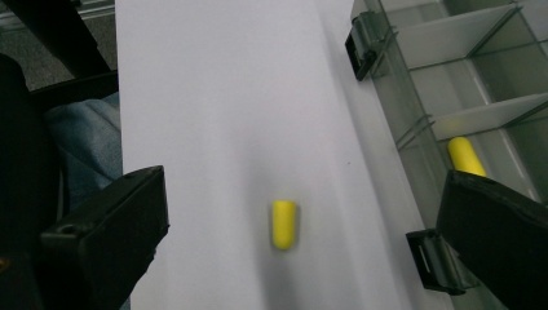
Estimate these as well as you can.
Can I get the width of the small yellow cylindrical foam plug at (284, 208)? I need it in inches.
0.5 inches
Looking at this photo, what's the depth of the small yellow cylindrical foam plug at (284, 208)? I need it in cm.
14.5 centimetres
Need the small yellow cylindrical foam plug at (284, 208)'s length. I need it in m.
0.025 metres
